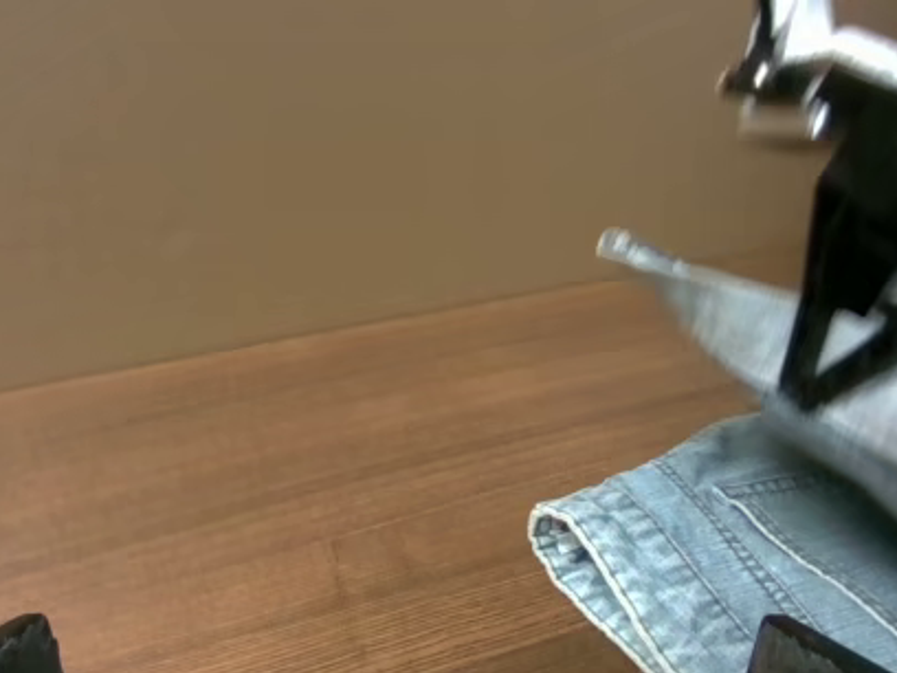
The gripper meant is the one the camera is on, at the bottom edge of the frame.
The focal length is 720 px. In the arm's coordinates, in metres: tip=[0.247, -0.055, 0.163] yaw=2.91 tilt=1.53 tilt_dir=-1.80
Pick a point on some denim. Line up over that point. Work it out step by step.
Denim: at (728, 535)
Going straight down, the gripper lands: below the image
Error right in the image ≈ 0.152 m
Error up in the image ≈ 0.222 m
Image right, in the arm's axes = (cos(yaw), sin(yaw)) = (cos(2.91), sin(2.91)) = (-0.973, 0.230)
Image up, in the arm's axes = (-sin(yaw), cos(yaw)) = (-0.230, -0.973)
Move = error right × image right + error up × image up = 0.152 × (-0.973, 0.230) + 0.222 × (-0.230, -0.973) = (-0.199, -0.181) m
Goal = tip + move = (0.247, -0.055) + (-0.199, -0.181) = (0.048, -0.236) m
Distance to move = √((-0.199)² + (-0.181)²) = 0.269 m
Lined up before moving (within 0.02 m)? 0.269 ≥ 0.02, so no
